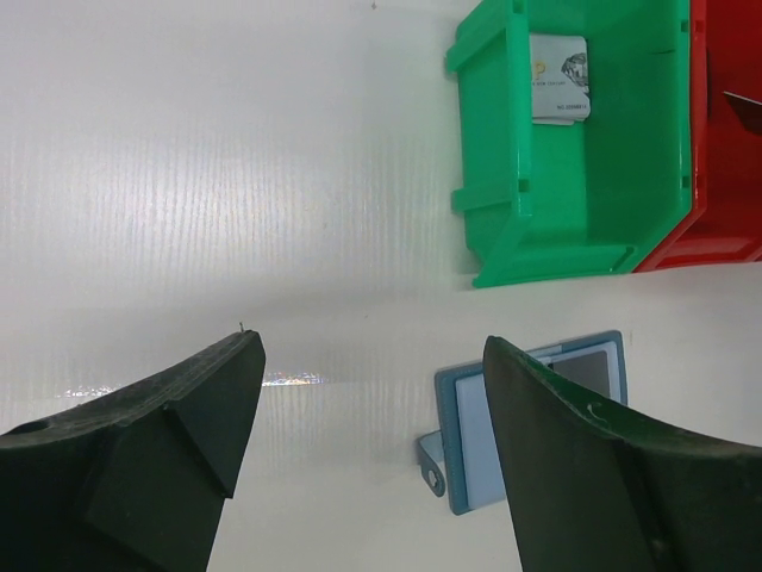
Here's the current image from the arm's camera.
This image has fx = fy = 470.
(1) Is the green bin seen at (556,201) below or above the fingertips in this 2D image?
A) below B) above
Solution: B
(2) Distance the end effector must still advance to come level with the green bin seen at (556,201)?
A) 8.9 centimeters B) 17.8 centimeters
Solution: B
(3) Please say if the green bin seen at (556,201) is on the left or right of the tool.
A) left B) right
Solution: B
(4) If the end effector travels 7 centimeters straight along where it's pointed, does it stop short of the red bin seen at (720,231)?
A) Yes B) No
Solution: A
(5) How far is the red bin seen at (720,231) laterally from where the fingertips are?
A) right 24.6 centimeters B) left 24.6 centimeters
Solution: A
